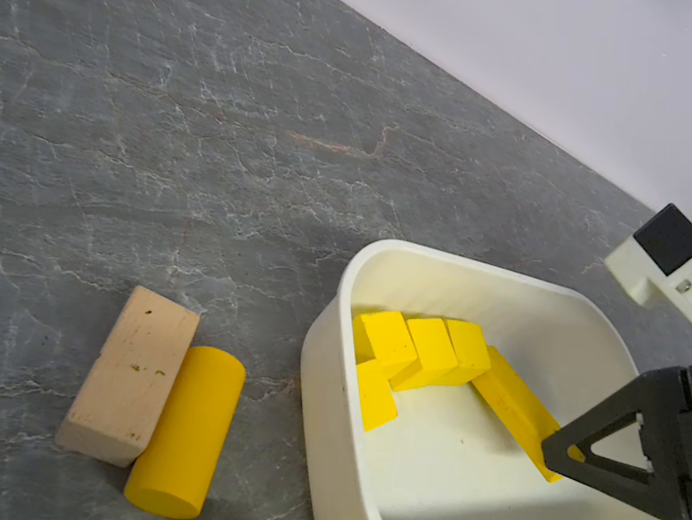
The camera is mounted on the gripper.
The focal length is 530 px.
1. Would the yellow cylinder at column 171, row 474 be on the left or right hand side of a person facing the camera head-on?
right
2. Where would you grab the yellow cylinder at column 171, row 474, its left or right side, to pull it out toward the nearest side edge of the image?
left
